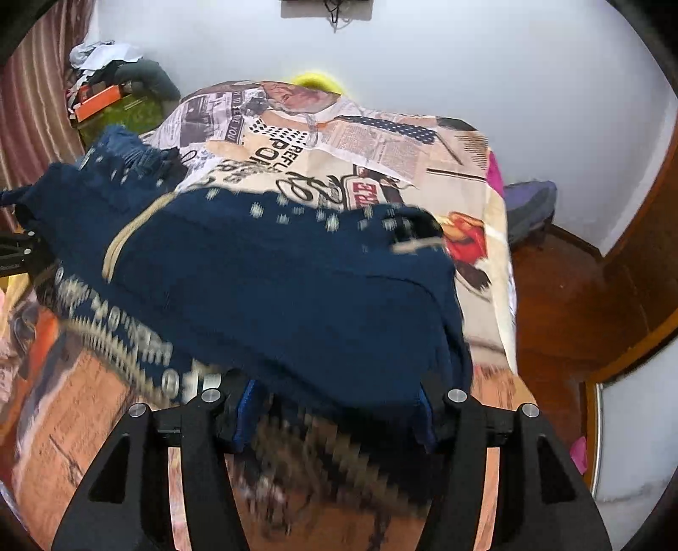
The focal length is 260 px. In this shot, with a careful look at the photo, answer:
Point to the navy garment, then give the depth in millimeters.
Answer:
(276, 288), 120 millimeters

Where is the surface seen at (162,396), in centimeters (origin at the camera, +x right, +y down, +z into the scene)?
(-9.2, 6.3, 11.1)

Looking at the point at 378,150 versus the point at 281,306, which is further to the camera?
the point at 378,150

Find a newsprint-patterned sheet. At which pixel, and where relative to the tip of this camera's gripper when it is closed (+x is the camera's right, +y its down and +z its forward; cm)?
[382,140], offset (9.2, -29.6, 29.9)

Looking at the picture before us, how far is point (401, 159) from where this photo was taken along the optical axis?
0.42 meters

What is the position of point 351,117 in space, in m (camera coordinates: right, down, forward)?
(0.040, -0.319, 0.439)

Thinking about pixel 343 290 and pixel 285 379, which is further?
pixel 343 290

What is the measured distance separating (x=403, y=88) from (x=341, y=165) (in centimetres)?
90.7

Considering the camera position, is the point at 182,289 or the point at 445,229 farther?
the point at 445,229

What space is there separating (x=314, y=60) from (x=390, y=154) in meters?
0.94

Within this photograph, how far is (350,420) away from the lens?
0.09 meters

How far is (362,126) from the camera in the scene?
43.2cm

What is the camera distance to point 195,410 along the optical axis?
2.49 inches

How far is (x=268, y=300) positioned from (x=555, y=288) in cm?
144.3

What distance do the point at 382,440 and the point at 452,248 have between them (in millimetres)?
303

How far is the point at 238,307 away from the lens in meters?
0.11

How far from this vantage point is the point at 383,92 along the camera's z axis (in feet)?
3.15

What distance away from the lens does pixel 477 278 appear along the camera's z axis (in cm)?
30.1

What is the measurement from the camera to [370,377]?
97mm
